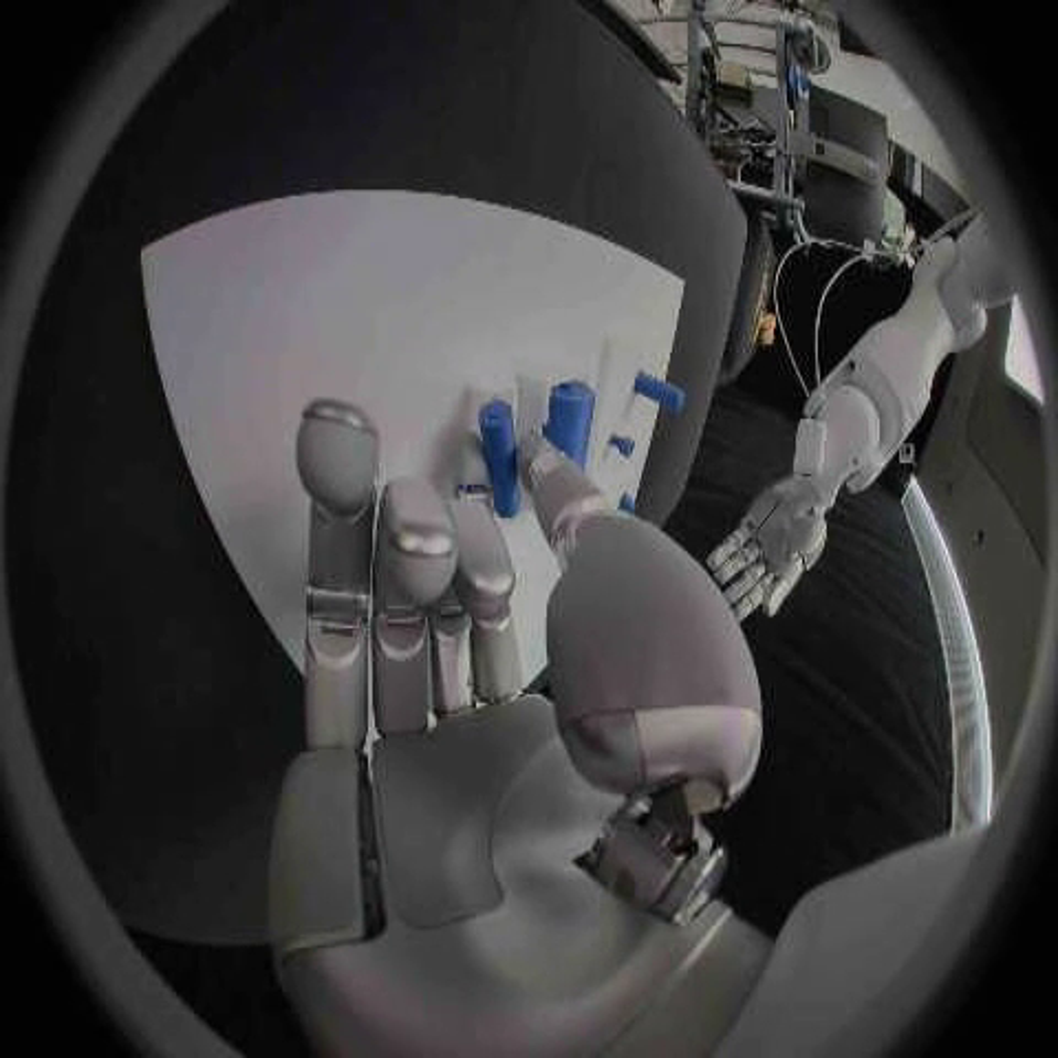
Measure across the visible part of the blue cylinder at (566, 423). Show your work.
Physical span: about 2.2 cm
Edges: (550, 421), (590, 426)
Span in pixels = sqrt((590 - 550)^2 + (426 - 421)^2) = 40 px
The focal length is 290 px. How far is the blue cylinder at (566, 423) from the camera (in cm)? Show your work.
Depth = focal length * physical span / span in pixels = 290 * 2.2 / 40 = 15.9 cm
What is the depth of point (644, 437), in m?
0.337
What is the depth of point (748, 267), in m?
0.839
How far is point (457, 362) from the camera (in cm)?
12.6
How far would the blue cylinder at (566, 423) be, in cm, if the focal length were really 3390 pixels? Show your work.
Depth = focal length * physical span / span in pixels = 3390 * 2.2 / 40 = 186.5 cm
